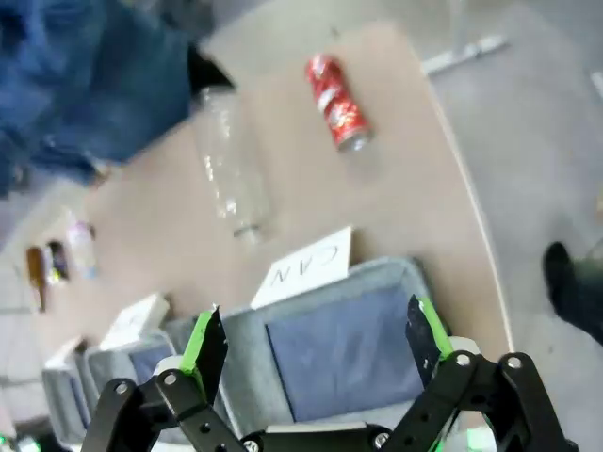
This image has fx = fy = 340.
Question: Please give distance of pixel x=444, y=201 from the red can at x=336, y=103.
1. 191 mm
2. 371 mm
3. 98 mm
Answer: 1

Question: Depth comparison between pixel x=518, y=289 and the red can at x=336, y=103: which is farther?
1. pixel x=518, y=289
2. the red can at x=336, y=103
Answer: 1

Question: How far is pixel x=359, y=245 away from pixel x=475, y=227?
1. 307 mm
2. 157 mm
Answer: 2

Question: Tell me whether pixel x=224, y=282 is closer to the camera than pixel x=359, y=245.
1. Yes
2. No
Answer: 2

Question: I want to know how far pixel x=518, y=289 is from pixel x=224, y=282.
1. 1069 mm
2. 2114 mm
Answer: 1

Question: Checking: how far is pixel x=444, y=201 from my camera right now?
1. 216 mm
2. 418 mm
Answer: 2

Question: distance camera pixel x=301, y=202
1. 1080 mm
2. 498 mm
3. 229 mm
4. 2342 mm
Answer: 2

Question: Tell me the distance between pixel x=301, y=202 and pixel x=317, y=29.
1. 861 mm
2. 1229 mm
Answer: 2

